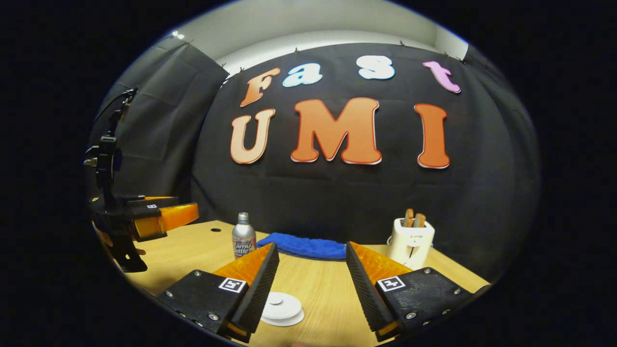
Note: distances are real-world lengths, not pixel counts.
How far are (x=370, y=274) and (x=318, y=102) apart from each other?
0.68 meters

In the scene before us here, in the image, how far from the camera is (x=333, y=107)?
0.58 meters

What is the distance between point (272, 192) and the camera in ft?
2.21

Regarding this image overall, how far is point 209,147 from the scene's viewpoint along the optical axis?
810 mm

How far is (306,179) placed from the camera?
0.62 m

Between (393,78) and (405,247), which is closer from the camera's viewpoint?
(405,247)

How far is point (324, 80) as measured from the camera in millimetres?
612

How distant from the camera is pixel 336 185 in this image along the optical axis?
0.58 m

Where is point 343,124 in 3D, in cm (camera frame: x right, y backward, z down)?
(13.3, -56.1, -23.6)

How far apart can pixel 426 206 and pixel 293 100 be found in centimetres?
77.7

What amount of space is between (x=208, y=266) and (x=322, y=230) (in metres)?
0.46

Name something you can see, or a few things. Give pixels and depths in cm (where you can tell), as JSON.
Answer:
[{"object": "white teacup lid", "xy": [282, 308]}, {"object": "toaster", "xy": [411, 241], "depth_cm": 30.1}, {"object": "bottle", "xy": [244, 235], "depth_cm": 29.7}, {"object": "cloth", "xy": [304, 246], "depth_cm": 50.8}]

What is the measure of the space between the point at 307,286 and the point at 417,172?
0.55 m

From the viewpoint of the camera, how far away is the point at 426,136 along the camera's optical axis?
438 mm

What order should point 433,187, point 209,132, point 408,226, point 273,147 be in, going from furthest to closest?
point 209,132 → point 273,147 → point 433,187 → point 408,226

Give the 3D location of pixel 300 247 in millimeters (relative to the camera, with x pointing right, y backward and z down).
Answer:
(-33, -486, 280)

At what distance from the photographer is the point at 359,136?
54.1 cm

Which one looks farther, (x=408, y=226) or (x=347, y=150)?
(x=347, y=150)
